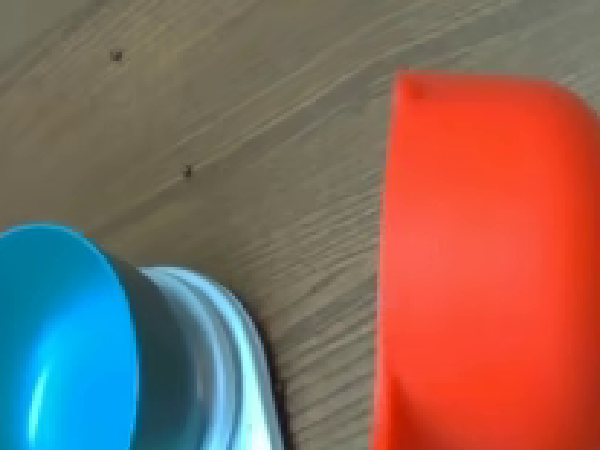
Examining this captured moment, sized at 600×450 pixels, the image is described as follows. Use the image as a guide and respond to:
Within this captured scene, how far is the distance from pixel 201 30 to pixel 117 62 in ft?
0.233

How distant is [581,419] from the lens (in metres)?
0.092

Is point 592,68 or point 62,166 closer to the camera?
point 592,68

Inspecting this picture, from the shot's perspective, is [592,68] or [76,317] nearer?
[592,68]

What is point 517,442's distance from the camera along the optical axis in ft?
0.302

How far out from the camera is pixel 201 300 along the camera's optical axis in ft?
1.570

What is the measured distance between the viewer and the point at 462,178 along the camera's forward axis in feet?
0.308

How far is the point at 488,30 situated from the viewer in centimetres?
46.2

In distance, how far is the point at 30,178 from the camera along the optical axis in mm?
648

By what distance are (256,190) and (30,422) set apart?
0.570 feet

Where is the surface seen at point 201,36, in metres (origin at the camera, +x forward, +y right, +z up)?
(0.583, -0.057, 0.112)

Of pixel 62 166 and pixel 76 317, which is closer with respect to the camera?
pixel 76 317

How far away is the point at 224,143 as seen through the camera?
0.548 metres

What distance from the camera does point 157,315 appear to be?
42.8cm

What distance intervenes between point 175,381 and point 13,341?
13.5cm

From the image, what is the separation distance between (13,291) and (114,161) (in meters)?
0.129

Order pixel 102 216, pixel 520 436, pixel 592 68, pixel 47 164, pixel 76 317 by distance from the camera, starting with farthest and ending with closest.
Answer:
pixel 47 164 → pixel 102 216 → pixel 76 317 → pixel 592 68 → pixel 520 436

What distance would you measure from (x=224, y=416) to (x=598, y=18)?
0.835ft

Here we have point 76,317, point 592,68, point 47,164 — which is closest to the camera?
point 592,68

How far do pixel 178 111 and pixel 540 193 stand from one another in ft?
1.637

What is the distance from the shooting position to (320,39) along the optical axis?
525mm

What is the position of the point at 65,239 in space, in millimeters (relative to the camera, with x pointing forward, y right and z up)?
(452, -108, -8)

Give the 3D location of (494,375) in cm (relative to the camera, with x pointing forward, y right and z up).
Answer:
(9.0, 1.9, -1.5)
